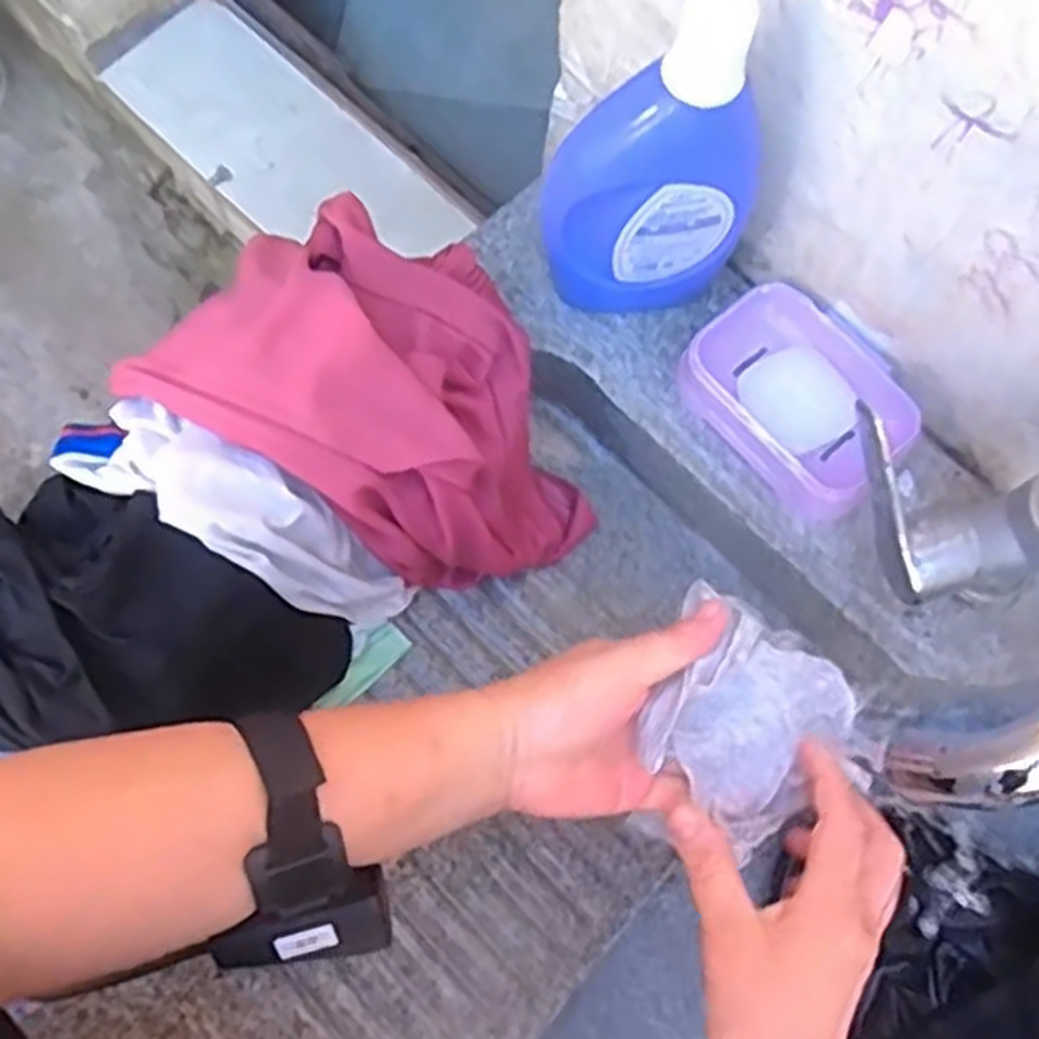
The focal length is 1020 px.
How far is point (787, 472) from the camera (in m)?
0.548
